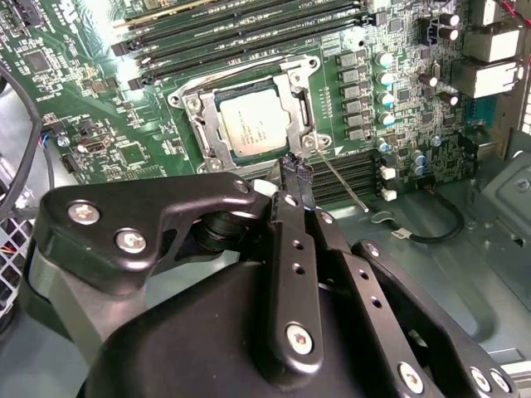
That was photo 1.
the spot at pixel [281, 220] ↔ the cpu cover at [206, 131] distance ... 13.7 centimeters.
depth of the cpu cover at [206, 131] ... 22.6 centimeters.
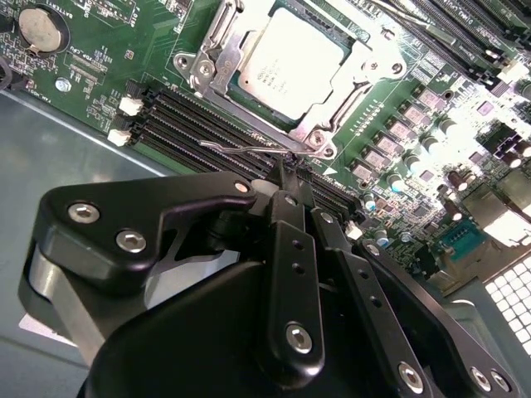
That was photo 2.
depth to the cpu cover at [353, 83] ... 16.5 centimeters.
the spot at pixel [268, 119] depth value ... 18.4 centimeters.
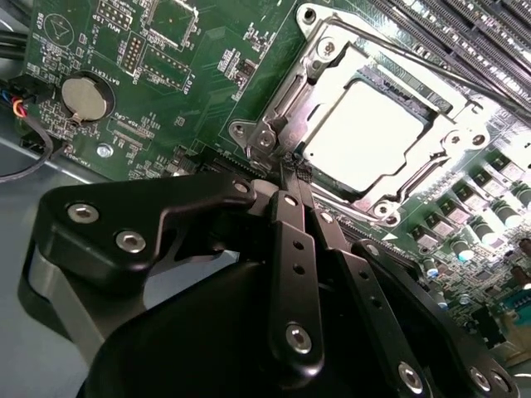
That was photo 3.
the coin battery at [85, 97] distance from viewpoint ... 14.4 centimeters.
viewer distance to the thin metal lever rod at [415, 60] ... 13.0 centimeters.
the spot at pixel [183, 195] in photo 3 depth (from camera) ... 9.3 centimeters.
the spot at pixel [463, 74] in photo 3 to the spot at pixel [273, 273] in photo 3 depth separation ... 5.4 centimeters.
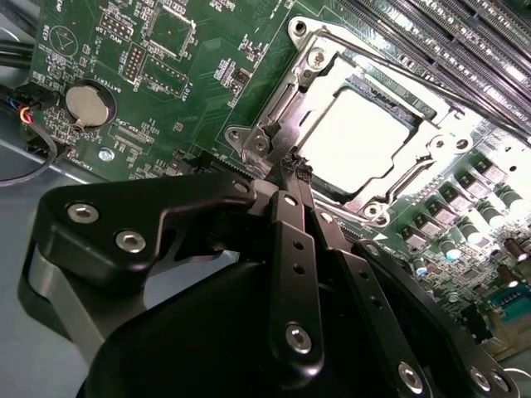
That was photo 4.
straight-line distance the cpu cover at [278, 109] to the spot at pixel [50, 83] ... 10.8 centimeters.
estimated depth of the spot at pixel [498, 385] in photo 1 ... 7.9 centimeters.
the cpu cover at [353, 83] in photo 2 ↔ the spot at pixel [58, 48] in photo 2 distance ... 15.0 centimeters.
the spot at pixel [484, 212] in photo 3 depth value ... 17.1 centimeters.
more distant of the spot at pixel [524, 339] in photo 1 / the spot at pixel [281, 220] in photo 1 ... The spot at pixel [524, 339] in photo 1.
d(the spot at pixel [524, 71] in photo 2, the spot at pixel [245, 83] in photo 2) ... 12.8 centimeters.
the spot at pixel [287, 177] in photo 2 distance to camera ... 14.5 centimeters.
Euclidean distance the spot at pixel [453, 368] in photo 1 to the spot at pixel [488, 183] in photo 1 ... 17.5 centimeters.
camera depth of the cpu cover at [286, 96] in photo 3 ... 13.7 centimeters.
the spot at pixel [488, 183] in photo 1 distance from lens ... 21.3 centimeters.
